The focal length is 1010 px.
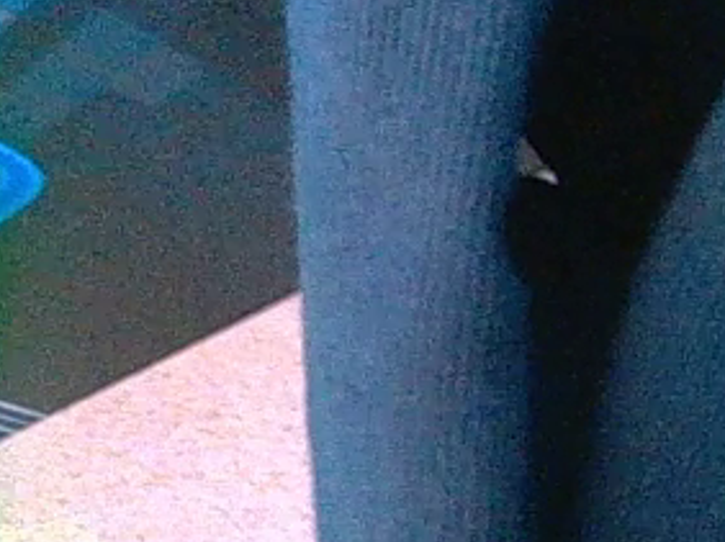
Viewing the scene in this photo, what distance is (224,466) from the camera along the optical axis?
54.2cm

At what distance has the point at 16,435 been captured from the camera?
70.4 centimetres

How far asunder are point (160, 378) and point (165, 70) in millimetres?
253

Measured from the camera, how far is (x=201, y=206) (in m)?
0.480

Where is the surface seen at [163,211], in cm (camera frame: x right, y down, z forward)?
(-9.0, -2.6, 48.2)

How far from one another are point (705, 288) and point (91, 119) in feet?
1.281

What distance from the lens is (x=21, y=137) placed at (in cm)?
43.5

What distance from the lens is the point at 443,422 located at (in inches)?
2.17

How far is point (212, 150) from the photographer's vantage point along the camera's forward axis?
444 millimetres

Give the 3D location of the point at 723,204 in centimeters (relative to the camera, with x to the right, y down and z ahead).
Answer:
(2.2, -0.4, 6.1)

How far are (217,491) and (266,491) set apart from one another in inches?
1.56

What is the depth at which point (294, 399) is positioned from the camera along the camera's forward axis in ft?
1.712

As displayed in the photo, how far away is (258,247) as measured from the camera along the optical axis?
1.677 feet

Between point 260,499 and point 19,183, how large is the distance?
0.615 ft

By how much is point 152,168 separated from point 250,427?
0.155m

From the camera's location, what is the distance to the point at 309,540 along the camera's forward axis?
481 mm

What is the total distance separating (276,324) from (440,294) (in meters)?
0.499

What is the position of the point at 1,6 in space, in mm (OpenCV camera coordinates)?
(-122, -89, 373)
